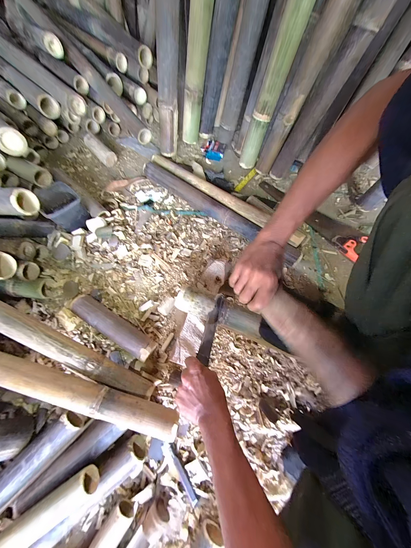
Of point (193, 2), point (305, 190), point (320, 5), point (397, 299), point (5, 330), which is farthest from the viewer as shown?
point (193, 2)

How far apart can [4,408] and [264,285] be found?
719mm

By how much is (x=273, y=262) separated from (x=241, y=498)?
1.108 feet

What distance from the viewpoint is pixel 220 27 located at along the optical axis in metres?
0.574

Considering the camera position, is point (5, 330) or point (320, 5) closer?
point (5, 330)

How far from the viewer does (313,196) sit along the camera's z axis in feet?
1.029

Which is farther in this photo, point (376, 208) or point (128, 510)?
point (376, 208)

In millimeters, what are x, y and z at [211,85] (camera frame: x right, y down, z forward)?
(20, -692, 671)

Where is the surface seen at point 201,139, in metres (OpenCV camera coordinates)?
(-0.019, -0.598, 0.814)

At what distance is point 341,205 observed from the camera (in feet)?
2.382

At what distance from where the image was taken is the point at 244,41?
600mm

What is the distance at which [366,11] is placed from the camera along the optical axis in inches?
16.44

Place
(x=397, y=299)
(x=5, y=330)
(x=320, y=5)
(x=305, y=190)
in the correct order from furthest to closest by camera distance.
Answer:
(x=320, y=5) > (x=5, y=330) > (x=305, y=190) > (x=397, y=299)

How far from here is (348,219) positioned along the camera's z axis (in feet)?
2.308

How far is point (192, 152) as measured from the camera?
2.623 ft

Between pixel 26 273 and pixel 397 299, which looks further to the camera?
pixel 26 273

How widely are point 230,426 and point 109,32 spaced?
1.256 m

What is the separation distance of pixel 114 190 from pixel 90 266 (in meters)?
0.319

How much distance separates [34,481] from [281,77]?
1.221 meters

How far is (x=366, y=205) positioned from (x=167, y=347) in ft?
2.846

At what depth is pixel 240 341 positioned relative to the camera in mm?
548

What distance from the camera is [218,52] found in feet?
2.021

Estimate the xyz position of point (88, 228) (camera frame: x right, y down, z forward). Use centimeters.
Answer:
(-40.5, -15.8, 63.0)
